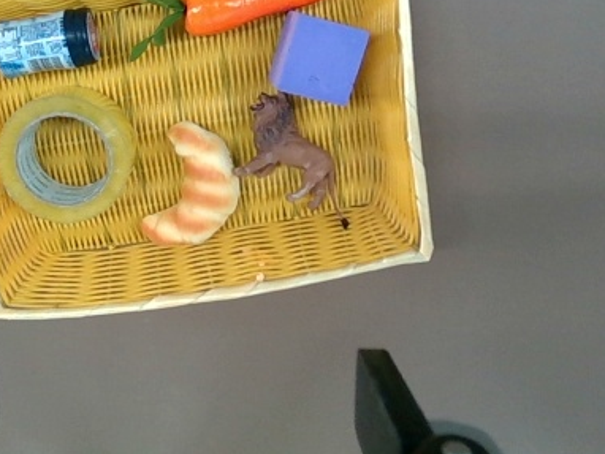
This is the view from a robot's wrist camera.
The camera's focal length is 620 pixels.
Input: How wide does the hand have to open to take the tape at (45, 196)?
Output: around 11.9 cm
